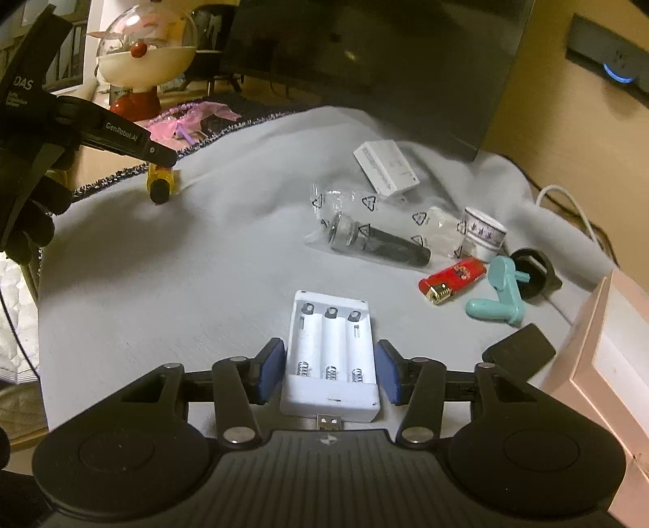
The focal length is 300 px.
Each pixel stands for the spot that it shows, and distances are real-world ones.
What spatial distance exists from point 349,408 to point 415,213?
19.2cm

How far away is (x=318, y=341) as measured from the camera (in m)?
0.155

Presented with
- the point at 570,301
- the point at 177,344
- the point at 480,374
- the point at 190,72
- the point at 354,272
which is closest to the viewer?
the point at 480,374

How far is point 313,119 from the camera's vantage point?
36.6 centimetres

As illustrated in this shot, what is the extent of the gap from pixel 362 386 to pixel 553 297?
27.4 cm

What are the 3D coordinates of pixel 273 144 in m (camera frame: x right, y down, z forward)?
(-0.064, -0.155, 0.334)

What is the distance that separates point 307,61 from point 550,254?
499 millimetres

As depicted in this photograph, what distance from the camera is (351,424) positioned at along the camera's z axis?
0.437 feet

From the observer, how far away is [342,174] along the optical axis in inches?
13.03

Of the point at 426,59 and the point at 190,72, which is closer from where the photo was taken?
the point at 426,59

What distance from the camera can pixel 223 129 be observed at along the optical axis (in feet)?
1.285

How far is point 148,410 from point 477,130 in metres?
0.384

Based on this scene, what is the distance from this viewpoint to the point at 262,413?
0.132 meters

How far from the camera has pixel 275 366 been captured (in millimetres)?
122

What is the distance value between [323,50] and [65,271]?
497mm

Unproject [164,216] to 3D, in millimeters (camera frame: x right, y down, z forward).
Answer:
(-148, -54, 245)

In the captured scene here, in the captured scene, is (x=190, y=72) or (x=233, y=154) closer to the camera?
(x=233, y=154)

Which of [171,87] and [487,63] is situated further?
[171,87]

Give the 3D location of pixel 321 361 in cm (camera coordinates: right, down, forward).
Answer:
(-0.3, 4.1, 14.5)

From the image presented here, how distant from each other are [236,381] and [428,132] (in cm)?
37.6

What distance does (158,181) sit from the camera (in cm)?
24.0

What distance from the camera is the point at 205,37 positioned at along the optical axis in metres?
0.631

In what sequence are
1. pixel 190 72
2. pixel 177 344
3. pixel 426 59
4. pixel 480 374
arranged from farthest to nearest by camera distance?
pixel 190 72 → pixel 426 59 → pixel 177 344 → pixel 480 374
